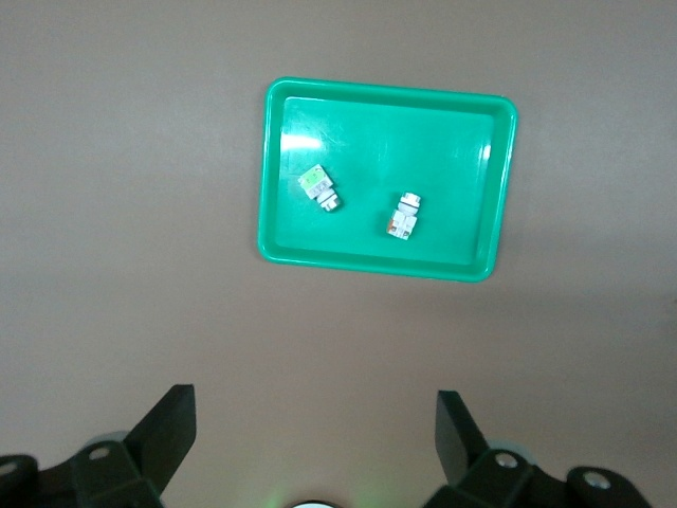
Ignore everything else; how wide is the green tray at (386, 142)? 13.2 in
